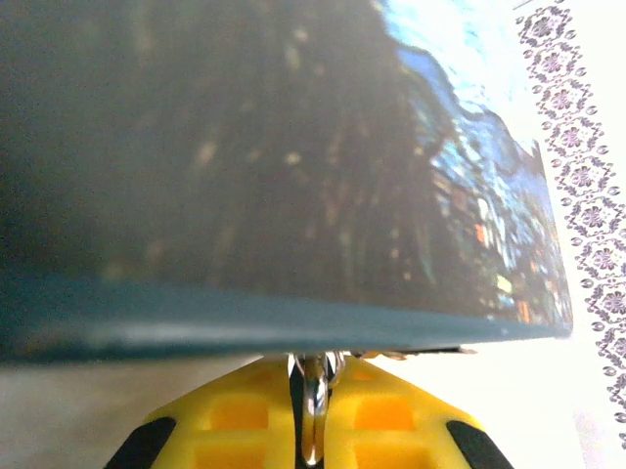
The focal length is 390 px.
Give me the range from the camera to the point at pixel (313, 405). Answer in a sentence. The distance from the camera to the point at pixel (313, 405) comes out to 6.7 centimetres.
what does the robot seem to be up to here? it looks like the gripper is working right up against a dark, blue-edged object, though the exact task isn't clear.
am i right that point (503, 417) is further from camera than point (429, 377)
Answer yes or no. Yes
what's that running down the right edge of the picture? it's a strip of dark purplish floral pattern on a white surface.
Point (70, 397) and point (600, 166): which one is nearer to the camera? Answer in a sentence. Of point (70, 397) and point (600, 166), the shallower in depth is point (70, 397).
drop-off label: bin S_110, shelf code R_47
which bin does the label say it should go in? bin S_110
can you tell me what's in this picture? a close-up of a big dark thing with a blue edge and a colourful picture on part of it, with yellow gripper fingers and a shiny metal piece below and a white surface with a floral strip behind.
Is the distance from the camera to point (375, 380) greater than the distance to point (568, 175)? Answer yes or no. No
